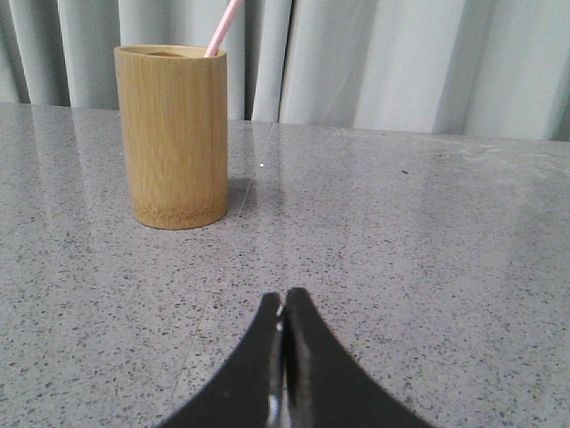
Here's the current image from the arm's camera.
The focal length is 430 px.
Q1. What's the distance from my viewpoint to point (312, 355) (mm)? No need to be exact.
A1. 81 millimeters

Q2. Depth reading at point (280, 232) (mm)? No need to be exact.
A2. 346 millimeters

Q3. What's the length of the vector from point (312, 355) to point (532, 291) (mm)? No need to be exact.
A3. 264 millimeters

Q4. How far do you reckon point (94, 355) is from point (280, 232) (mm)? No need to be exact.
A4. 165 millimeters

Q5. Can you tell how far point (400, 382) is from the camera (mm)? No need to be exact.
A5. 212 millimeters

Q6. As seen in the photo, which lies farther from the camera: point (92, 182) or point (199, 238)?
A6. point (92, 182)

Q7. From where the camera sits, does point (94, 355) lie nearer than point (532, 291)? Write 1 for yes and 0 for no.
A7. 1

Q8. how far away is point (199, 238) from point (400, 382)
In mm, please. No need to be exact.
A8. 178 millimeters

